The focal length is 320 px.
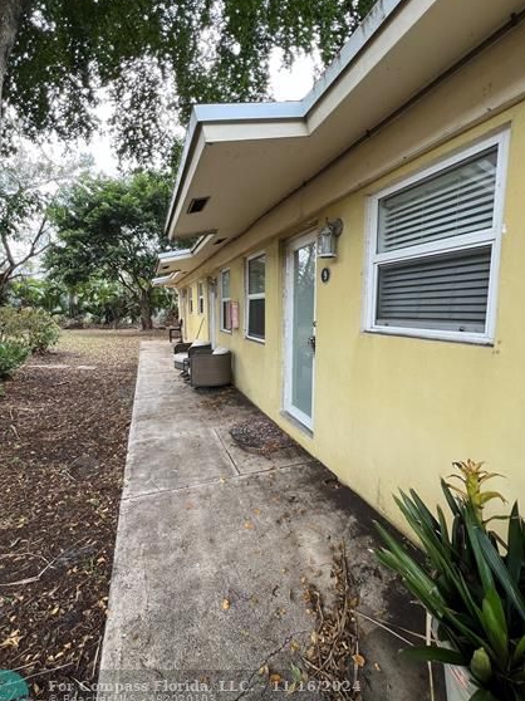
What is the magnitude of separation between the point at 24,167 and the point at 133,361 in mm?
11998

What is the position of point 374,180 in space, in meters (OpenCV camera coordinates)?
(0.81, -1.23, 2.31)

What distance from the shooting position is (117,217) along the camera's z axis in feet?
54.9

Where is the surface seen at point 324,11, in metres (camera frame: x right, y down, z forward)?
(0.97, -5.31, 4.94)

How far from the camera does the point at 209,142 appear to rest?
6.75 ft

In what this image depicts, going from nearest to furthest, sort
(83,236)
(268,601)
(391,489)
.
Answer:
(268,601) < (391,489) < (83,236)

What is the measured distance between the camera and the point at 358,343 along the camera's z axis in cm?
262

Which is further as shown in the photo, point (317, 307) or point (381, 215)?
point (317, 307)

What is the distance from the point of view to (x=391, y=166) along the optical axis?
211 cm

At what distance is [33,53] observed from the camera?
616 centimetres

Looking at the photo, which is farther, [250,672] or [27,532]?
[27,532]

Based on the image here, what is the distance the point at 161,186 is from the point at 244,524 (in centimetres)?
1721

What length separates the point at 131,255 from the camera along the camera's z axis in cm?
1761

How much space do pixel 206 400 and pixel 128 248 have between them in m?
15.1

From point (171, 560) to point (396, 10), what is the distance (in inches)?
120

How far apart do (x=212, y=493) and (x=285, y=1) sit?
24.8 feet

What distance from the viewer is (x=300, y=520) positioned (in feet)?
7.98

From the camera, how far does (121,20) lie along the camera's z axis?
597cm

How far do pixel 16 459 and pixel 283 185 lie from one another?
397cm

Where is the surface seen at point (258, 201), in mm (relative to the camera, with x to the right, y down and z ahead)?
(-51, -1694, 3631)

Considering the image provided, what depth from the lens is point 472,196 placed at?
5.67ft

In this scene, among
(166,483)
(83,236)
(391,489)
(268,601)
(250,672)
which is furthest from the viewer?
(83,236)

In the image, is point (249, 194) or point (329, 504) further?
point (249, 194)
